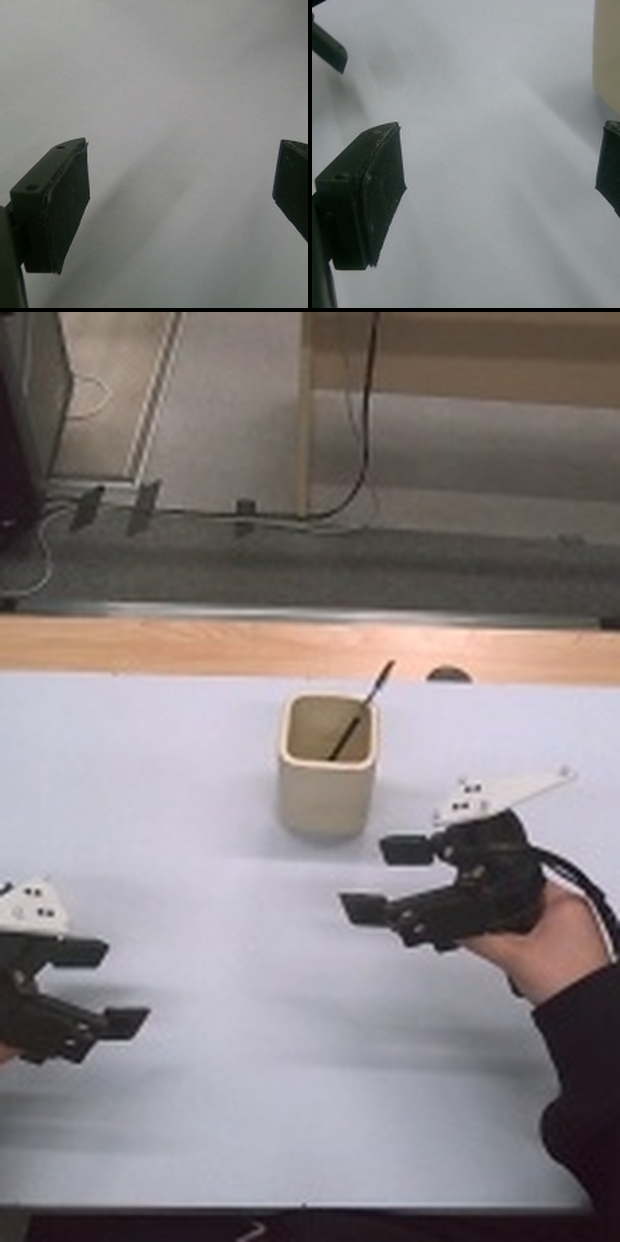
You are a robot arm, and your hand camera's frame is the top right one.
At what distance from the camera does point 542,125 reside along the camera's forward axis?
0.218m

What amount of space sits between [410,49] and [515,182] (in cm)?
19.8

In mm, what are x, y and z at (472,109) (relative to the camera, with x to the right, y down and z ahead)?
(5, -36, 246)

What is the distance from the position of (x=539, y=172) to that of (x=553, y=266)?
59mm

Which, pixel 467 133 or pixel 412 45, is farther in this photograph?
pixel 412 45

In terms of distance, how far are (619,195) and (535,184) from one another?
102 millimetres

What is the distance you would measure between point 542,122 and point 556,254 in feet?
0.309

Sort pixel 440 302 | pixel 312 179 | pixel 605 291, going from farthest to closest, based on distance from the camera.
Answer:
pixel 312 179 → pixel 440 302 → pixel 605 291

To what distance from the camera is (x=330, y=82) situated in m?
0.331

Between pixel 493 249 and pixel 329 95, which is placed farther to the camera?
pixel 329 95

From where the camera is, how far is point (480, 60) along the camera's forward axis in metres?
0.277

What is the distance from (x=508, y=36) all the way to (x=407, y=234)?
199 millimetres

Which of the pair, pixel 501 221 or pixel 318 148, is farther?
pixel 318 148

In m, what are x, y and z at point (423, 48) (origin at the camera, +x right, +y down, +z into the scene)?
(-0.044, -0.109, 0.315)

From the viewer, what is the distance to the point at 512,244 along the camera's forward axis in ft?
0.581

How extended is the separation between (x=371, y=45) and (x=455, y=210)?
9.38 inches

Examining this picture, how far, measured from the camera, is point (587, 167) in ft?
0.620

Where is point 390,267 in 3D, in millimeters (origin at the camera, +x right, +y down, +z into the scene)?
(-46, 71, 192)

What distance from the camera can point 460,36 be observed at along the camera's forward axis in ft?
1.007

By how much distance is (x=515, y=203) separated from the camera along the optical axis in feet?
0.625

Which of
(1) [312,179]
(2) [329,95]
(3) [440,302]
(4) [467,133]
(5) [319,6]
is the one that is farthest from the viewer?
(5) [319,6]

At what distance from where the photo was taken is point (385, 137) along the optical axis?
9.3cm

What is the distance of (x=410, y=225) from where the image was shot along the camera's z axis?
20.5 centimetres
